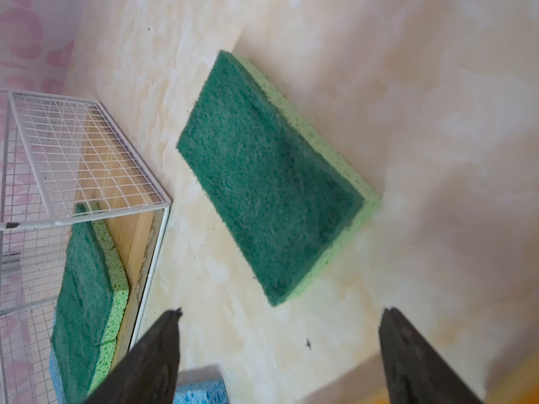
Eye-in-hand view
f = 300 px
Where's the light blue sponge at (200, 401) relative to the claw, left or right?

Should be left.

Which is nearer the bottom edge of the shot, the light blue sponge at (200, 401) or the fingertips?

The light blue sponge at (200, 401) is nearer the bottom of the shot than the fingertips.

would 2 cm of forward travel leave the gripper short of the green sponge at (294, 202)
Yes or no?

Yes.

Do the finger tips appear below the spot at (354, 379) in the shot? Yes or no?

No.

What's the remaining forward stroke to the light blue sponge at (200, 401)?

0.05 m ahead.

